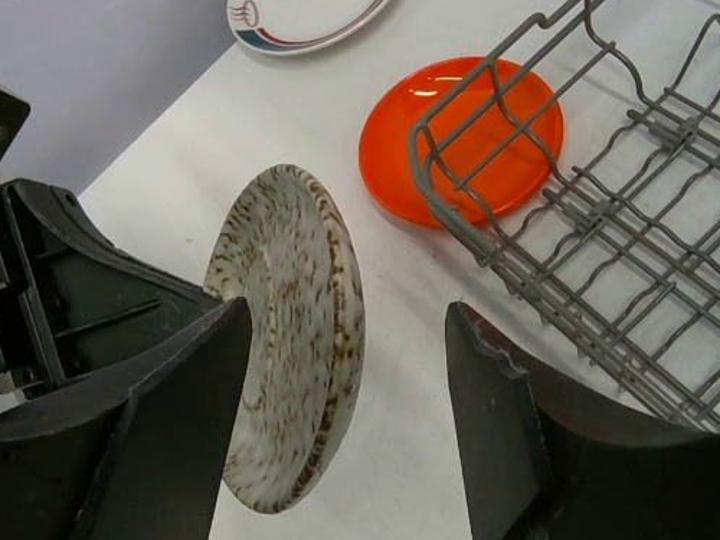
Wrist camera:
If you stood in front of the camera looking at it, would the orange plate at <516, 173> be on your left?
yes

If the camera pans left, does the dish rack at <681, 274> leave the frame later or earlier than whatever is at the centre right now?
earlier

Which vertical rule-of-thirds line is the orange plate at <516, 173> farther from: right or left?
left

